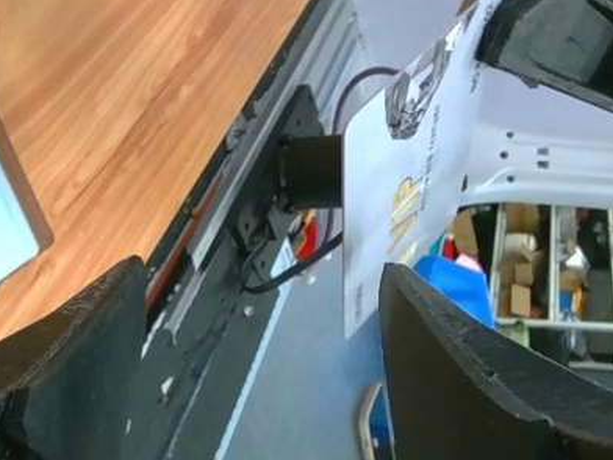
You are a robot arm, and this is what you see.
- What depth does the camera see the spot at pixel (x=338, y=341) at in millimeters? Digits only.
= 715
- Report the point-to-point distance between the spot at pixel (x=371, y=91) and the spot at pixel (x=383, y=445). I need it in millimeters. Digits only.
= 429
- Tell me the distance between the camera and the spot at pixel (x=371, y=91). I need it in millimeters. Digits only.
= 834
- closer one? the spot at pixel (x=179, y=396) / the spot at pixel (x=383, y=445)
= spot at pixel (x=179, y=396)
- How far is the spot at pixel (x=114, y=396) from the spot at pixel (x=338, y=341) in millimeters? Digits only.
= 610
